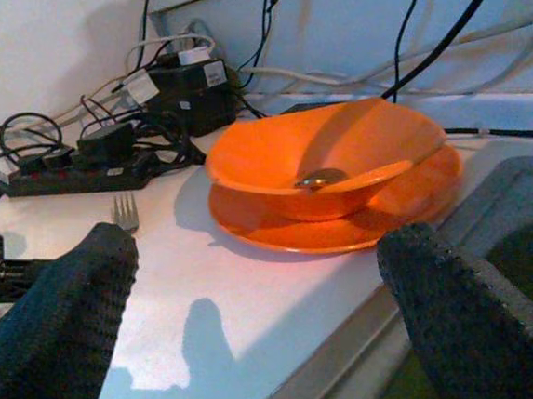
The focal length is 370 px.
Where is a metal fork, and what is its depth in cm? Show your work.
Position in the image: (125, 213)
Edge pixels: (112, 218), (136, 212)
Apparent size = √((136 - 112)² + (218 - 212)²) = 25 px
Physical size ≈ 2.7 cm
Depth = focal length × physical size / apparent size = 370 × 2.7 / 25 = 40.0 cm
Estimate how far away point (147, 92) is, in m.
0.613
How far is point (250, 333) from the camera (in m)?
0.228
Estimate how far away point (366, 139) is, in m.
0.348
